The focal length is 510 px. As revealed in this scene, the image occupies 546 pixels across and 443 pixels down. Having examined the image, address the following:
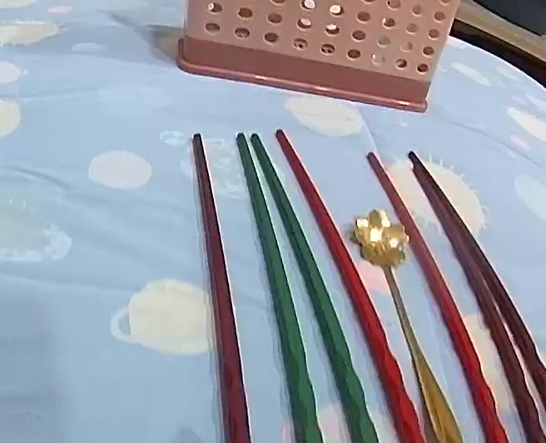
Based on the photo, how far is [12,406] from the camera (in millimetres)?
135

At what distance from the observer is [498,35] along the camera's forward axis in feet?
2.21

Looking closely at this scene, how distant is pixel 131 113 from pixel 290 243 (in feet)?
0.40

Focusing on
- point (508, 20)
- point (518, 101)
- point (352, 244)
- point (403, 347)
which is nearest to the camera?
point (403, 347)

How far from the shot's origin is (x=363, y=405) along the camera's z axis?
168 mm

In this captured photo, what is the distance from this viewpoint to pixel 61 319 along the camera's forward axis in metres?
0.16

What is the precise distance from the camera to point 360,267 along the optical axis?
0.23 meters

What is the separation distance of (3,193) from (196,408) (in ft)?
0.43

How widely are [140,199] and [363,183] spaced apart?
0.12m

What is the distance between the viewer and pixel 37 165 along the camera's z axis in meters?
0.22

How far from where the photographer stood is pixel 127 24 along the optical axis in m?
0.38

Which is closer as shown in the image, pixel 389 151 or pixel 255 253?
pixel 255 253

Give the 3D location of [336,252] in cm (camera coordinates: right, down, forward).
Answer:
(2.8, 1.3, 22.4)

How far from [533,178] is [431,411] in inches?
9.63

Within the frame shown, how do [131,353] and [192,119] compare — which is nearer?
[131,353]

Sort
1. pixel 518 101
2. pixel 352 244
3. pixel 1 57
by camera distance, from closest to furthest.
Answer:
pixel 352 244 → pixel 1 57 → pixel 518 101

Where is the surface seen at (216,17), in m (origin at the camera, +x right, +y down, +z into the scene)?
(-0.028, -0.132, 0.312)

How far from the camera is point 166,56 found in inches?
13.51

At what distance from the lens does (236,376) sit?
16.4cm

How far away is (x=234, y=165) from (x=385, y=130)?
4.79 inches

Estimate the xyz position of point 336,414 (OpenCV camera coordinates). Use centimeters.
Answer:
(2.4, 6.4, 16.6)

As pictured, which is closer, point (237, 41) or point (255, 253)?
point (255, 253)

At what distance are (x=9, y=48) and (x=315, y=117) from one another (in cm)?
21.7
